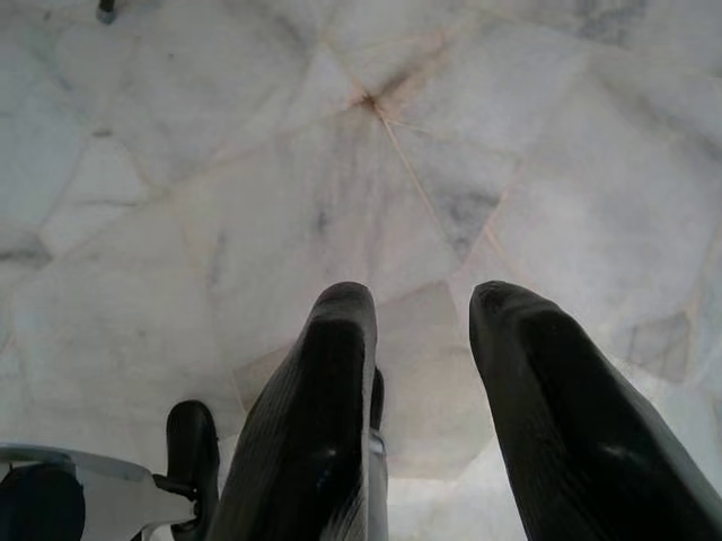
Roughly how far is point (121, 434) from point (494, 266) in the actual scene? Straight line: 62.5 centimetres.
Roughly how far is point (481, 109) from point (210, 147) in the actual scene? Straight line: 45.6 centimetres.
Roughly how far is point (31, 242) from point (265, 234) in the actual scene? Straight line: 42.5 centimetres.
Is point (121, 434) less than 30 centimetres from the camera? no
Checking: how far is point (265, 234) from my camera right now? 72.9 centimetres or so.
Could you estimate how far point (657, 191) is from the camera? About 68.8 centimetres.
